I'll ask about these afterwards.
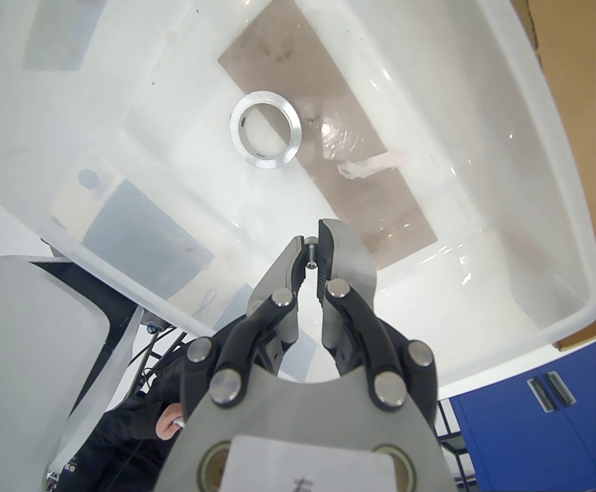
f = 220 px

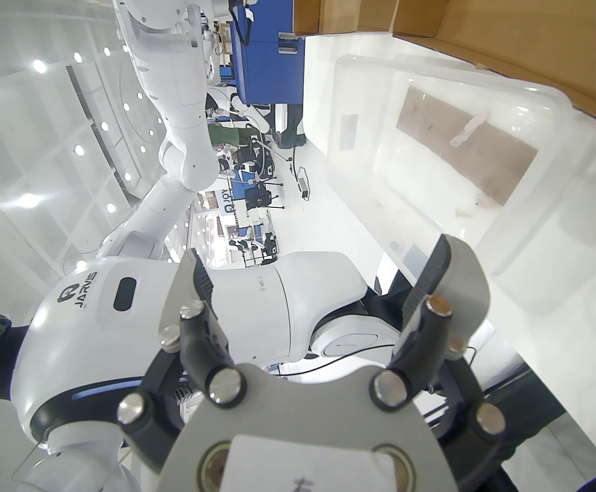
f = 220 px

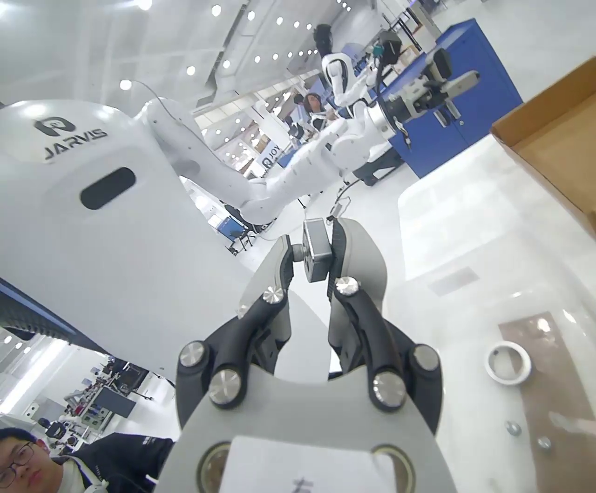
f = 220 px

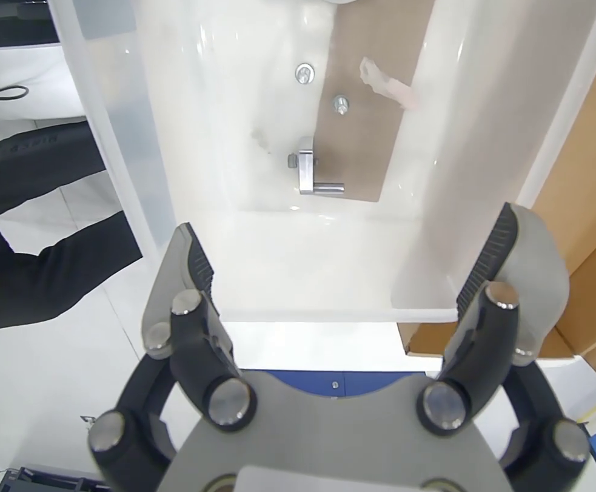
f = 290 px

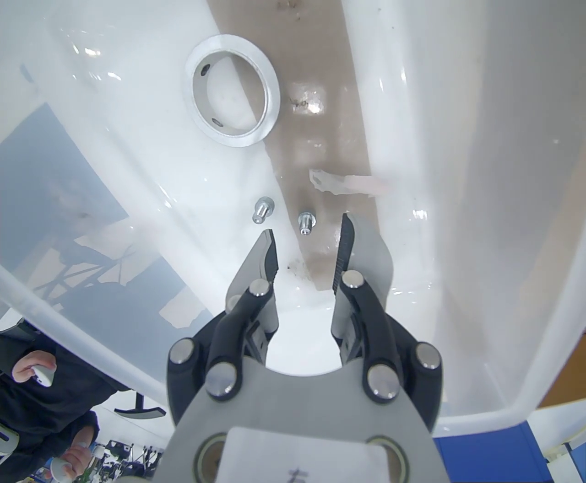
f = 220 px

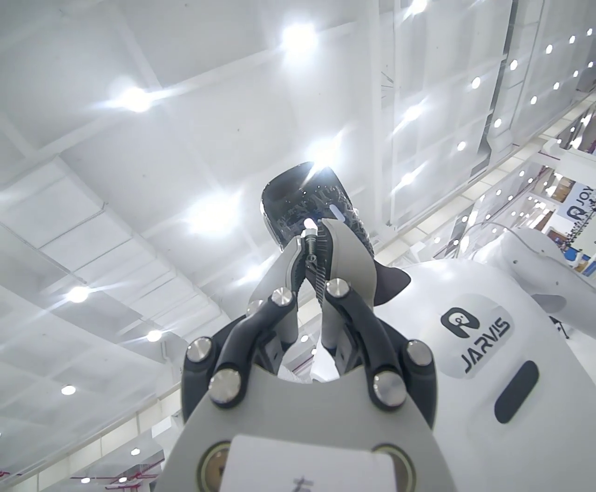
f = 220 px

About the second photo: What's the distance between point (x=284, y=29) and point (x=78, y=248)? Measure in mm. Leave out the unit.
4761

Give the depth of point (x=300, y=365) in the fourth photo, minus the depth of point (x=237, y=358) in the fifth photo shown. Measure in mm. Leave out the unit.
382

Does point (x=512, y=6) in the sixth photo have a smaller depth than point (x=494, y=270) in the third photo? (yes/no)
No

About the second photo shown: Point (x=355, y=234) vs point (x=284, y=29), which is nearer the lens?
point (x=284, y=29)

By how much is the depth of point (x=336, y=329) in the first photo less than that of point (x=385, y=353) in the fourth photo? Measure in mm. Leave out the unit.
330

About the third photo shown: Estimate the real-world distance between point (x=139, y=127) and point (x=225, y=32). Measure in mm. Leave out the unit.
5672

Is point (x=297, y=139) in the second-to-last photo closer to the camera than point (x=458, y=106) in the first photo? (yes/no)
Yes

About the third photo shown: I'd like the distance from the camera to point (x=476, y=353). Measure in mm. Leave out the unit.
288

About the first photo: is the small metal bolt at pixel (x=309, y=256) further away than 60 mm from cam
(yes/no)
Yes

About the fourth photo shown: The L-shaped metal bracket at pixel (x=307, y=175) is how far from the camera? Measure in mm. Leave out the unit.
211

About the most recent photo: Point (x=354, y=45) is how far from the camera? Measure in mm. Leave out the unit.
2863

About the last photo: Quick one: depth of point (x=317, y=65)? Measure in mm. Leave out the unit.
2856

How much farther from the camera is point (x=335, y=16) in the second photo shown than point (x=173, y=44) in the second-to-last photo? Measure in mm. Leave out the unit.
346

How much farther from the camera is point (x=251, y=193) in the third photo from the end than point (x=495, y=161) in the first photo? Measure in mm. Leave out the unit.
88

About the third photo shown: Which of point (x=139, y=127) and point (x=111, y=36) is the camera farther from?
point (x=111, y=36)

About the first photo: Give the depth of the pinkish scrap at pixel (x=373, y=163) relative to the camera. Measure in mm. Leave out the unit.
173

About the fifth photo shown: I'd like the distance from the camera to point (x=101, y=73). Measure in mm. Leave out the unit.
111

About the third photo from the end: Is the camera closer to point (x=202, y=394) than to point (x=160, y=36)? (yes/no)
Yes

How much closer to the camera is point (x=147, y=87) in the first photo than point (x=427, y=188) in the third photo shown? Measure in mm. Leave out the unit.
441

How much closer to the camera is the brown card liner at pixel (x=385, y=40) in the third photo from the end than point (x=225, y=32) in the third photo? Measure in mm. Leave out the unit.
4023

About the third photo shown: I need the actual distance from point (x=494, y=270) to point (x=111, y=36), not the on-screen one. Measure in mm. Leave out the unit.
4822

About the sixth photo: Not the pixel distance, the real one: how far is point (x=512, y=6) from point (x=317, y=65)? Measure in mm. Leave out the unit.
3449

